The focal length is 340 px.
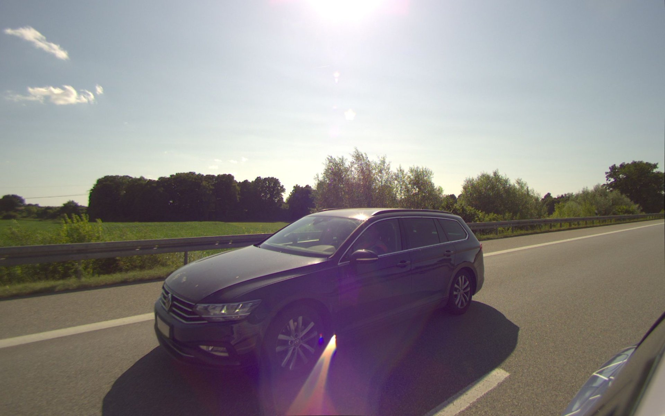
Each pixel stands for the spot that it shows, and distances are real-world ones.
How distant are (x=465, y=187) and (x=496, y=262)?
24.2m

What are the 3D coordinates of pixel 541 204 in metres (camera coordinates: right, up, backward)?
(21.40, 0.00, -34.54)

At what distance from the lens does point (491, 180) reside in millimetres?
30644

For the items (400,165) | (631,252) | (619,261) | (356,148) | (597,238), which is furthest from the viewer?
(400,165)

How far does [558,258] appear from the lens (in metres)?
9.73

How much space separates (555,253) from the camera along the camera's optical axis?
36.0ft

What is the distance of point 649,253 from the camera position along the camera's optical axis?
10793 millimetres

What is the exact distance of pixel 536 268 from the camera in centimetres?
819

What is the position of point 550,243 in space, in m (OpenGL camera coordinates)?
(8.81, -1.52, -13.64)

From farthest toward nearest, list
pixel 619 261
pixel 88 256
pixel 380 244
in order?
pixel 619 261 > pixel 88 256 > pixel 380 244

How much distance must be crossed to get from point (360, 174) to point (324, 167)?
216 centimetres

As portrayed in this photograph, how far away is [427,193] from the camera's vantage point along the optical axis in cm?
2511

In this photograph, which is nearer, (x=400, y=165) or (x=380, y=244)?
(x=380, y=244)

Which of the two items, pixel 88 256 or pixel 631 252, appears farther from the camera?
pixel 631 252

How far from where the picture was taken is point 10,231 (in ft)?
28.4

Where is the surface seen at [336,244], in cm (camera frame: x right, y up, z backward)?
(13, -60, -535)

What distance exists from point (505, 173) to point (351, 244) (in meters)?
31.3

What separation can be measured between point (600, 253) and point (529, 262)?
3707 mm

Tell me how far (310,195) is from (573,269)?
1300cm

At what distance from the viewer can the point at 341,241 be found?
5.35 metres

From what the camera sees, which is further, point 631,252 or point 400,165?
point 400,165

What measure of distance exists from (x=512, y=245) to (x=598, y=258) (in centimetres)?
304

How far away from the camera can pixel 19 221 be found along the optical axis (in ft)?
28.3
